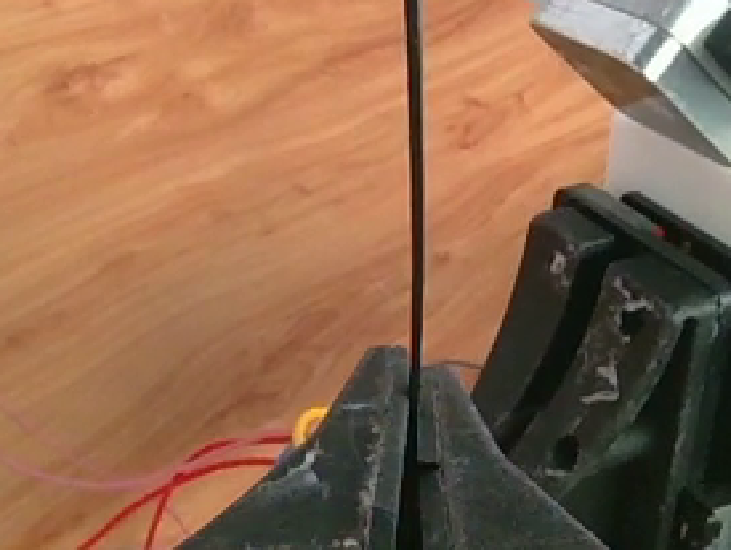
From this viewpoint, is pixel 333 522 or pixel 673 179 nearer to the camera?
pixel 333 522

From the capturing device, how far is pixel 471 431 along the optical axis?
4.44 inches

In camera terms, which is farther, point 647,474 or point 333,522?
point 647,474

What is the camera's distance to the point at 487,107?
0.659 m

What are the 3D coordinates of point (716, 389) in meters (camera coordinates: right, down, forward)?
(0.074, 0.024, 0.216)

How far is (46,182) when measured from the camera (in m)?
0.489

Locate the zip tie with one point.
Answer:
[413, 3]

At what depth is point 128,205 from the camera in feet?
1.639

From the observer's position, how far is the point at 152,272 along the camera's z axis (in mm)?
482

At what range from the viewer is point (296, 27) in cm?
63.2

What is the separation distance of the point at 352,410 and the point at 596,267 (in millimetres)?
122

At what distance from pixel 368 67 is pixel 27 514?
0.349m

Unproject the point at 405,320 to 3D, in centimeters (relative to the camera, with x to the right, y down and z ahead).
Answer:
(2.0, 2.3, 52.5)

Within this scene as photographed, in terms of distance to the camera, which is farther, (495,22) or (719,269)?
(495,22)

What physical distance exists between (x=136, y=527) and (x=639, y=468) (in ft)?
0.787

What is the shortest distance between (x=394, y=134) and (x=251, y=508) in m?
0.528

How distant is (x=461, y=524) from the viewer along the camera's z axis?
3.43 inches

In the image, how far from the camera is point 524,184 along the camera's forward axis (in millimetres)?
628
